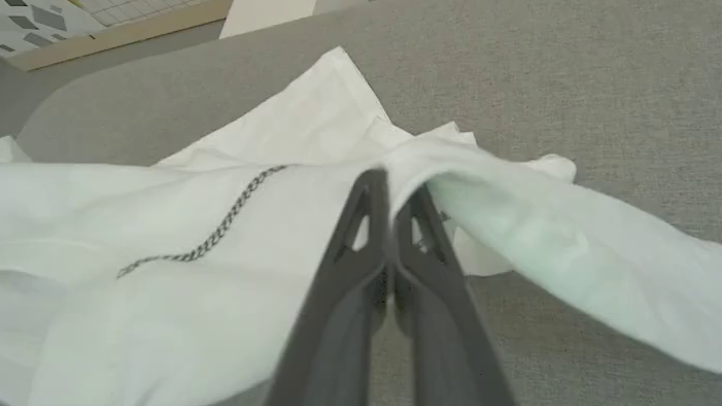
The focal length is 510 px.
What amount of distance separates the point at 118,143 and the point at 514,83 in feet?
1.340

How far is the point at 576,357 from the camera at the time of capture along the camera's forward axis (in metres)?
0.256

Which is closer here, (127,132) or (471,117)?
(471,117)

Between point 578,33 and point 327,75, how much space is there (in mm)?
194

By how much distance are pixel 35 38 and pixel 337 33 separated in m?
1.446

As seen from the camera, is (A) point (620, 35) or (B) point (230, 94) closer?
(A) point (620, 35)

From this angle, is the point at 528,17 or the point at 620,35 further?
the point at 528,17

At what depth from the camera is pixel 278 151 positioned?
1.329ft

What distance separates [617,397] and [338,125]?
247mm

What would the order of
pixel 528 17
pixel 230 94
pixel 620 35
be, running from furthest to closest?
pixel 230 94
pixel 528 17
pixel 620 35

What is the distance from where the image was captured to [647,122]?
0.925ft

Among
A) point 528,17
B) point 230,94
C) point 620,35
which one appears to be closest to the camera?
point 620,35

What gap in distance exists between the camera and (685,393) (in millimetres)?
231

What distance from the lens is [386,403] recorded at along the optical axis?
0.929 ft

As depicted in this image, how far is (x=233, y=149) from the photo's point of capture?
429 mm

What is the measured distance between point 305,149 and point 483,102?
0.139m

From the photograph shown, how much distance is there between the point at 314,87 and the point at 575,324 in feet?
0.866

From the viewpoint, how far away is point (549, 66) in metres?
0.325

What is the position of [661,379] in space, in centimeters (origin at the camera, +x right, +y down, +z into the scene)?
(13.7, 8.0, 23.7)

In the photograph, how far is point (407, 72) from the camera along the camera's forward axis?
0.383 metres

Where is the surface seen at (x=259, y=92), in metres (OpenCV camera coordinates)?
(-0.093, -0.102, 0.461)

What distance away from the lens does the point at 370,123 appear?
14.64 inches

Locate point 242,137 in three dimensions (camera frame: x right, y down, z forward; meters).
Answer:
(-0.100, -0.056, 0.432)
